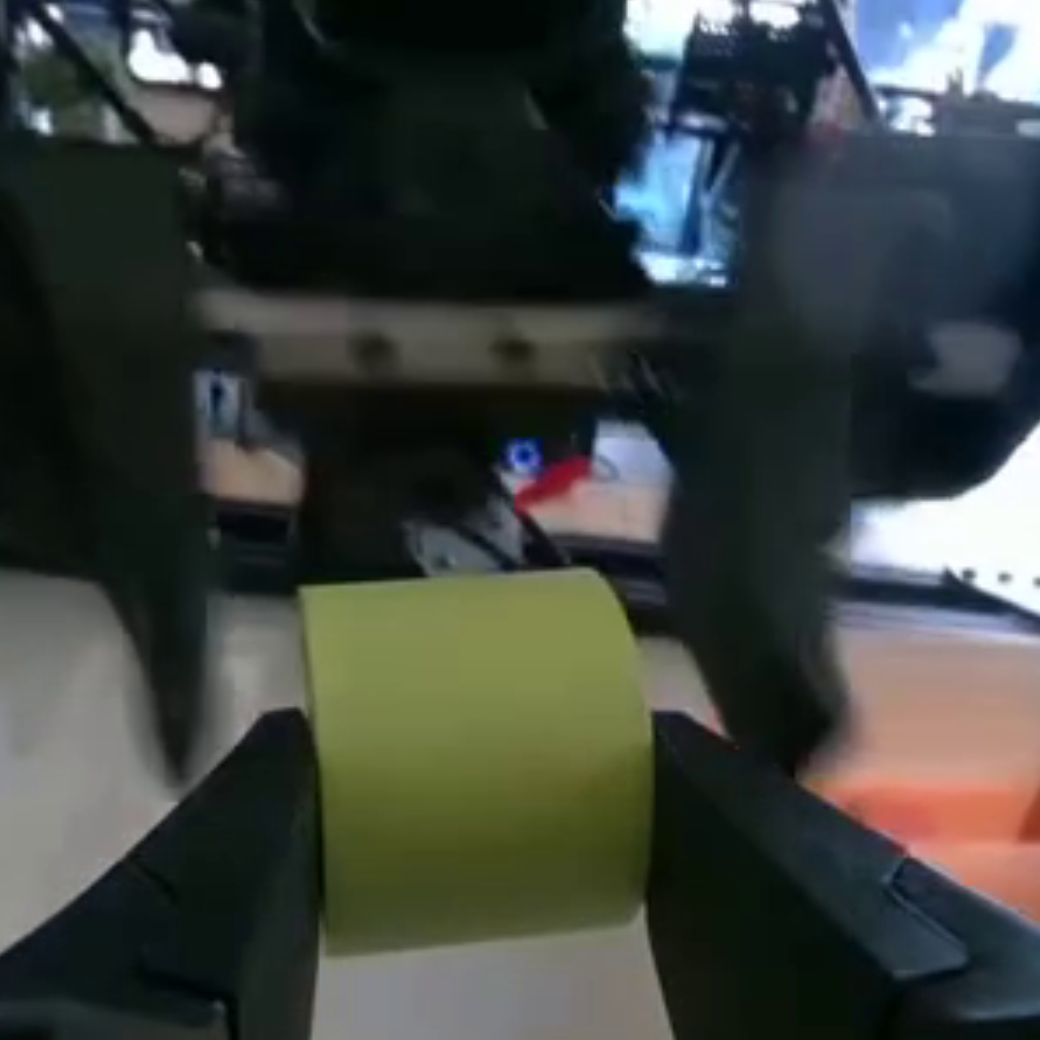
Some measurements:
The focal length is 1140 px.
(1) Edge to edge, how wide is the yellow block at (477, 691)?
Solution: 2.8 centimetres
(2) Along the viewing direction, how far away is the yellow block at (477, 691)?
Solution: 9.6 centimetres
